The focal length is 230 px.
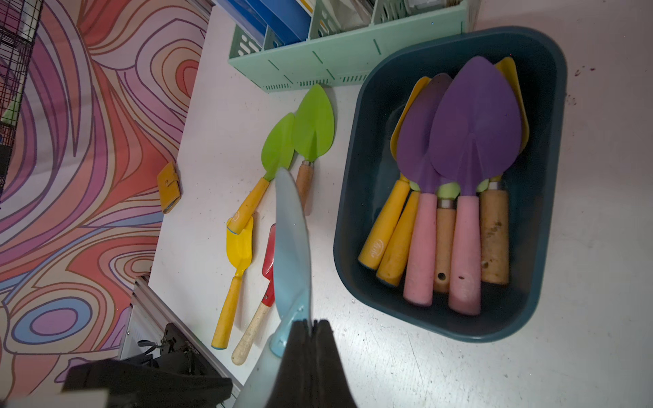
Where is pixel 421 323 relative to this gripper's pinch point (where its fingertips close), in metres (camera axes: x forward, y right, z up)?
(0.101, 0.090, -0.046)

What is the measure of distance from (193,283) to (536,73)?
595 mm

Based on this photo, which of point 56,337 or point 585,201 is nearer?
point 585,201

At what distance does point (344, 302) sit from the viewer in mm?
304

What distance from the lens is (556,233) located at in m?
0.207

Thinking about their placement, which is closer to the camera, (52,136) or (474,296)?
(474,296)

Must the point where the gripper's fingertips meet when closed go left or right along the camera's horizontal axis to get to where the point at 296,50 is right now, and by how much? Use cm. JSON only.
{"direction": "left", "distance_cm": 2.6}

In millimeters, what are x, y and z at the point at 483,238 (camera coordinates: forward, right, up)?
(213, 157, -30)

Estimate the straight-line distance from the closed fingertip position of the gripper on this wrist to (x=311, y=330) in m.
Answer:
0.010

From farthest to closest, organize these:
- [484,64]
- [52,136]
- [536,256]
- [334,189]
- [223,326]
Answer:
[52,136], [223,326], [334,189], [484,64], [536,256]

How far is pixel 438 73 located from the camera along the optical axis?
9.71 inches

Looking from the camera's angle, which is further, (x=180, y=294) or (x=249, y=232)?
(x=180, y=294)

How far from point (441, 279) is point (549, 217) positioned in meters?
0.101

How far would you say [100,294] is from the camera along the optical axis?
0.569 metres

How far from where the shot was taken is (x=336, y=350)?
0.076 m

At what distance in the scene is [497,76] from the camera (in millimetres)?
196

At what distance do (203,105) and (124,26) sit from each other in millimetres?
218

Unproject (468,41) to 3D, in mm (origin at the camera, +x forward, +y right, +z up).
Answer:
(205, 137, 136)

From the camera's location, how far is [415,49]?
0.744 feet

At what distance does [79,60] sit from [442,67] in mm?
673

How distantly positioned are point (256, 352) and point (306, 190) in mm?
259

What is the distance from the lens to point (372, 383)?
273mm

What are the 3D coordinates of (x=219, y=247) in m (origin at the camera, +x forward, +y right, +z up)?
(0.455, -0.191, -0.080)

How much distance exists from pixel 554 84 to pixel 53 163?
776 mm

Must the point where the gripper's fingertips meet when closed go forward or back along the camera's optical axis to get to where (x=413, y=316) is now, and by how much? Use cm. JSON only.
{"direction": "forward", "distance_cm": 10.9}

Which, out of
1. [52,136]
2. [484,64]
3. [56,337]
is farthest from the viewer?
[56,337]

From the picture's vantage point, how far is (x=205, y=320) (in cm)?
45.1
